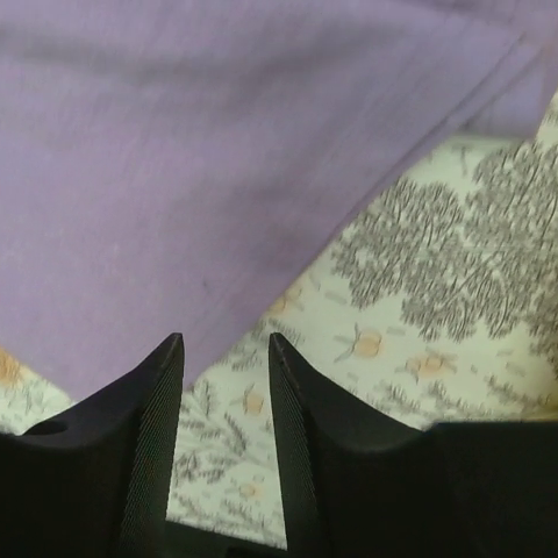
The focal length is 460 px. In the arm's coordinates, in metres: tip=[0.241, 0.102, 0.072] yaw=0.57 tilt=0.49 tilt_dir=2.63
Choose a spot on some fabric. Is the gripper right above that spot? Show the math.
Fabric: pixel (101, 177)
Where the gripper would land: (261, 269)
Offset right in the image ≈ -0.073 m
Offset up in the image ≈ 0.038 m
Image right, in the arm's axes = (cos(yaw), sin(yaw)) = (cos(0.57), sin(0.57)) = (0.842, 0.540)
Image up, in the arm's axes = (-sin(yaw), cos(yaw)) = (-0.540, 0.842)
Move = offset right × image right + offset up × image up = -0.073 × (0.842, 0.540) + 0.038 × (-0.540, 0.842) = (-0.082, -0.007) m
New position = tip + move = (0.241, 0.102) + (-0.082, -0.007) = (0.159, 0.095) m
Length of the move = √((-0.082)² + (-0.007)²) = 0.082 m
Lined up (within 0.02 m)? 0.082 ≥ 0.02, so no
